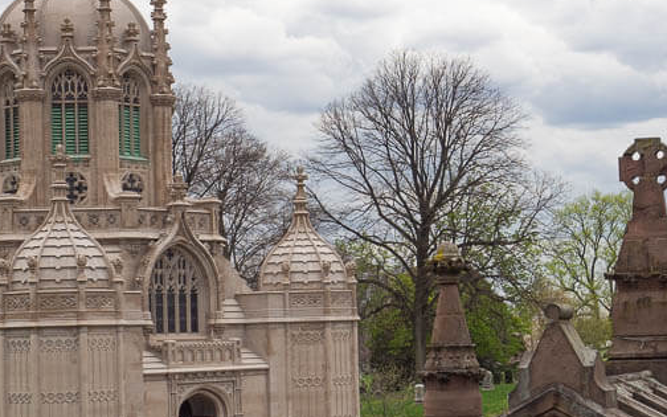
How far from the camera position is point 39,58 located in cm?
4896

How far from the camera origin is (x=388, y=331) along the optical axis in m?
66.7

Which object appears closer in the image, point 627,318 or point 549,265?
point 627,318

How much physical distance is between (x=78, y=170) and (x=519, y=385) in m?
36.9

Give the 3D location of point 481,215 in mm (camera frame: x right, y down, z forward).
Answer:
(5837, 262, 56724)

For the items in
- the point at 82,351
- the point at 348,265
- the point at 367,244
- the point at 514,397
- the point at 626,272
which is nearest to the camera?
the point at 514,397

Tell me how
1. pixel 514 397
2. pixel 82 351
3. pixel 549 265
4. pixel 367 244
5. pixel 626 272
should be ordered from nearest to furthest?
pixel 514 397 < pixel 626 272 < pixel 82 351 < pixel 367 244 < pixel 549 265

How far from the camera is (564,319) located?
44.4 feet

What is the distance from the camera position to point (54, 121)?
49.2 m

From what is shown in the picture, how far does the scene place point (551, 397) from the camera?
1292 centimetres

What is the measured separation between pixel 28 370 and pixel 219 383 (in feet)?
22.7

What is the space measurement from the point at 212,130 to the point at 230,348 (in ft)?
78.7

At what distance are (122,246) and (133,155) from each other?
4749 mm

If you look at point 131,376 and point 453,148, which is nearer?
point 131,376

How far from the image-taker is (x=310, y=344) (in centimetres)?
4688

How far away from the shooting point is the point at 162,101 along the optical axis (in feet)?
168

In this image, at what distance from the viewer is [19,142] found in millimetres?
49540

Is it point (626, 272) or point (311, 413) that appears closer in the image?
point (626, 272)

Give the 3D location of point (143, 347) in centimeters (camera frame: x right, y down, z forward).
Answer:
(-568, 416, 4299)

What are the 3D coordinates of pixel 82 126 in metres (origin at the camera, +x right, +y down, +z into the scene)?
(-8.51, -2.77, 49.22)

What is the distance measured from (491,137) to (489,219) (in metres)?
3.22

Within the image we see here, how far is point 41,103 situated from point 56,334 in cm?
1123

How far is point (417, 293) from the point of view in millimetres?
55027
